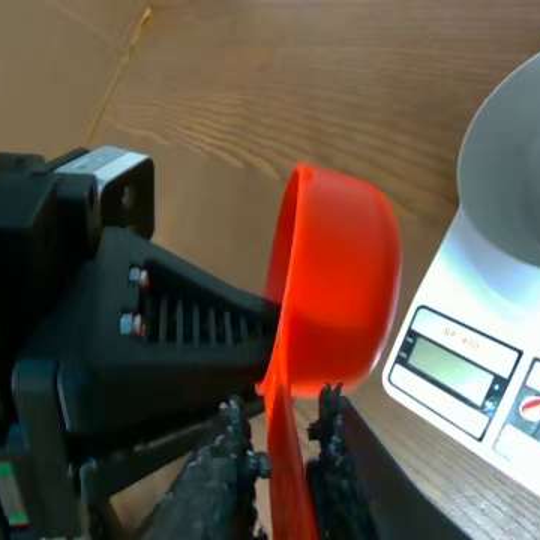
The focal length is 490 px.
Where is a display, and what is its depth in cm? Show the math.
Location: (441, 365)
Opposite edges: (413, 350), (486, 391)
Span in the image = √((486 - 413)² + (391 - 350)²) = 84 px
True span ≈ 4.8 cm
Depth = focal length × true span / span in the image = 490 × 4.8 / 84 = 28.0 cm
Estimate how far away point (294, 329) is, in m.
0.114
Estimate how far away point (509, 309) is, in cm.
26.8
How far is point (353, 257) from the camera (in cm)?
11.7
